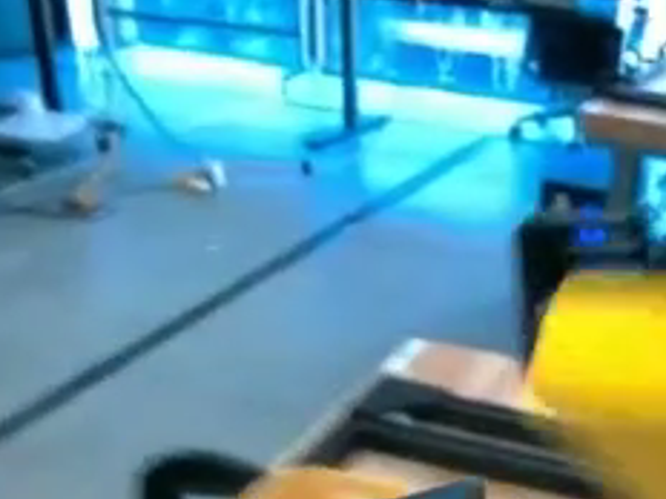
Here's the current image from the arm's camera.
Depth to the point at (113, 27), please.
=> About 559 centimeters.
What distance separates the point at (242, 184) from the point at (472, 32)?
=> That's roughly 151 centimeters.
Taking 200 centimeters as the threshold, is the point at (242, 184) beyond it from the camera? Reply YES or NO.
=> YES.
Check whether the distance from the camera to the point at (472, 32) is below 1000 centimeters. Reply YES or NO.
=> YES.
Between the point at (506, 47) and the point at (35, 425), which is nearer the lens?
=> The closer one is the point at (35, 425).
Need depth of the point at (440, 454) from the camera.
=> Somewhere near 67 centimeters.
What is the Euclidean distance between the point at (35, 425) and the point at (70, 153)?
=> 204 centimeters or so.
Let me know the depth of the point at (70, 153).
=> The camera is 421 centimeters from the point at (70, 153).
